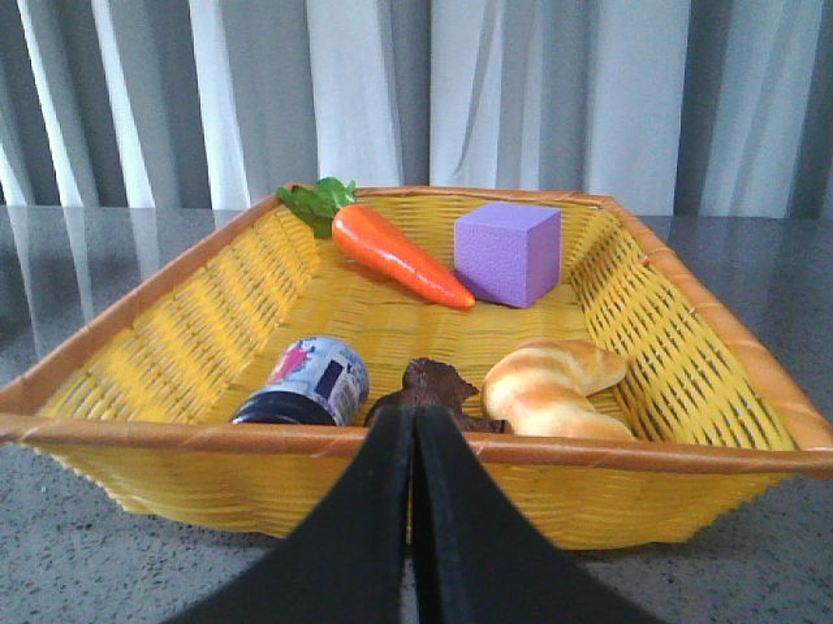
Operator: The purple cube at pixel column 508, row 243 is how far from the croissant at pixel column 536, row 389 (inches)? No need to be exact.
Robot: 7
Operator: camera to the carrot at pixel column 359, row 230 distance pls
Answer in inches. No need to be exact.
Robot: 19
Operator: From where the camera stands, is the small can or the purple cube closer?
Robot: small can
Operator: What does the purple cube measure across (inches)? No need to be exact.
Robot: 3
